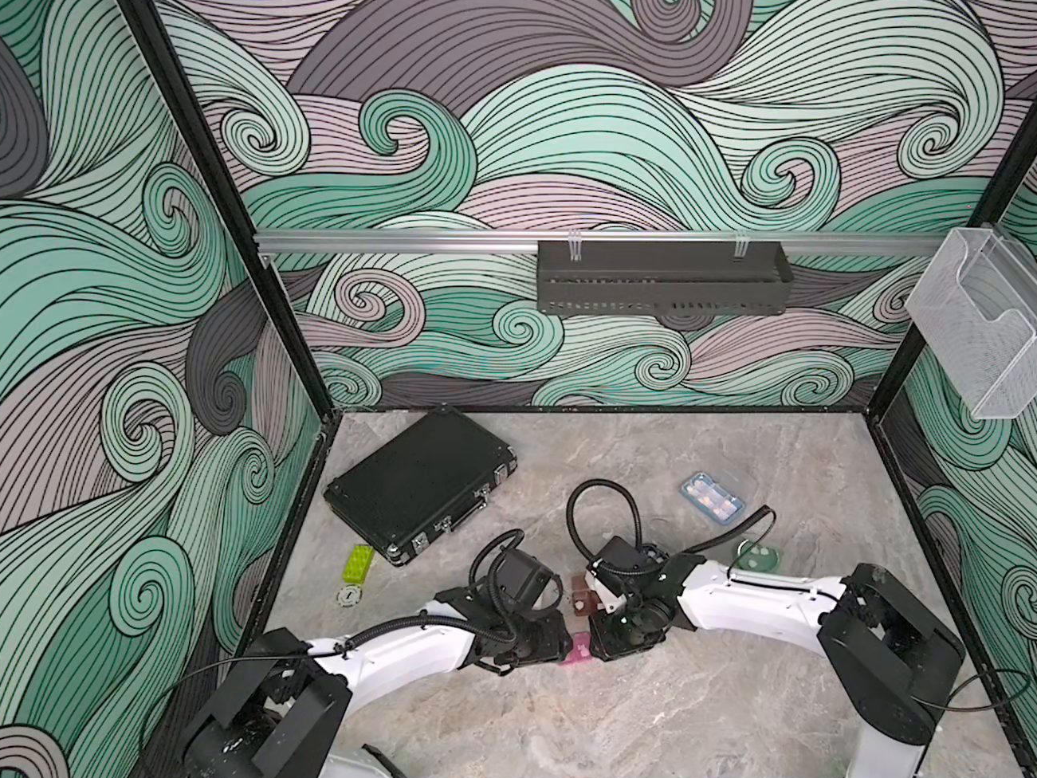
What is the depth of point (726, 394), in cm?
124.9
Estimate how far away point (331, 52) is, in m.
0.784
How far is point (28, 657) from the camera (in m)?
0.600
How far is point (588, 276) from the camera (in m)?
0.971
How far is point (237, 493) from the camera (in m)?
0.971
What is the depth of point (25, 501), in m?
0.595
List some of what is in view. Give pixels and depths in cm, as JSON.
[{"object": "black hard case", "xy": [404, 494], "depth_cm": 102.3}, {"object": "clear blue rectangular pillbox", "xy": [718, 501], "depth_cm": 107.9}]
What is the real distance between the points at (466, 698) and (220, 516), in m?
0.487
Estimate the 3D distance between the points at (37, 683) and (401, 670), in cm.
41.2
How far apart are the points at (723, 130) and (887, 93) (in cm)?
23.2
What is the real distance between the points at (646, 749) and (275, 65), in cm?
107.1
